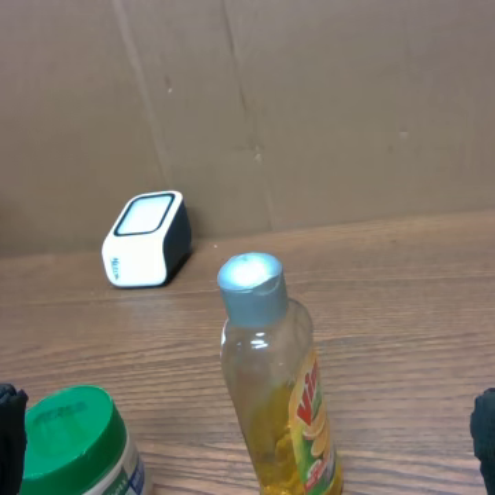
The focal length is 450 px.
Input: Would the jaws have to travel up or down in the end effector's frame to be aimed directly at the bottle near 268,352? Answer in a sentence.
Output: In gripper coordinates, the vertical direction toward the bottle near 268,352 is down.
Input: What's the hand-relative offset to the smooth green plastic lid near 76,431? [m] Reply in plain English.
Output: 0.105 m to the left, 0.129 m down and 0.112 m forward to reach the smooth green plastic lid near 76,431.
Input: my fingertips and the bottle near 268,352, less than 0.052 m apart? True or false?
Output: false
